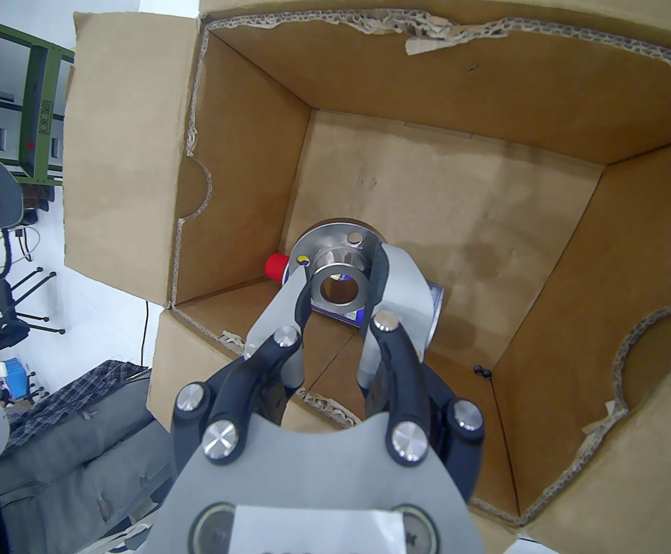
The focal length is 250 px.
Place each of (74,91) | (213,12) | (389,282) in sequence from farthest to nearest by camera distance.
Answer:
1. (74,91)
2. (213,12)
3. (389,282)

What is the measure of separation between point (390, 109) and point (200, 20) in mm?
159

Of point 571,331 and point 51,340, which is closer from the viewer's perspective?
point 571,331

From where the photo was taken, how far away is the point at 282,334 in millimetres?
89

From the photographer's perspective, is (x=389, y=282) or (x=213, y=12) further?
(x=213, y=12)

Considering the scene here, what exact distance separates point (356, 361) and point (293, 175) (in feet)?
0.730

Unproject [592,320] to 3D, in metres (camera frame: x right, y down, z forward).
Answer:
(0.163, 0.032, 0.140)

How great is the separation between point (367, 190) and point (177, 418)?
26.2cm

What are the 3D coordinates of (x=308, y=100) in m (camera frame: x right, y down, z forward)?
(-0.017, -0.176, 0.260)

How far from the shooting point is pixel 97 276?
0.752ft

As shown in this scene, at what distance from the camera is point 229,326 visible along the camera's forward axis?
0.222m

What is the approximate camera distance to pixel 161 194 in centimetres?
19.6

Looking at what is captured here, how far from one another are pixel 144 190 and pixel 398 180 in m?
0.233

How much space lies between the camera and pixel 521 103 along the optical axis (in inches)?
5.64

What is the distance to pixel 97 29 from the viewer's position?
0.170 meters

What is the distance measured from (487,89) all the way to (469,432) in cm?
18.0

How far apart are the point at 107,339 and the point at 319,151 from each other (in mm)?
2273

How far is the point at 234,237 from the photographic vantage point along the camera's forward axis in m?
0.258

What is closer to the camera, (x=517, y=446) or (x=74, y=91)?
(x=517, y=446)

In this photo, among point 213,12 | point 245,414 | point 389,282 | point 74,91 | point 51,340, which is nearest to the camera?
point 245,414

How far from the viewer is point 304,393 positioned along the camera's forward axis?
0.584 ft

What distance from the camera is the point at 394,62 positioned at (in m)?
0.146

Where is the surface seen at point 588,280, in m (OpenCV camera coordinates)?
(0.181, 0.009, 0.158)
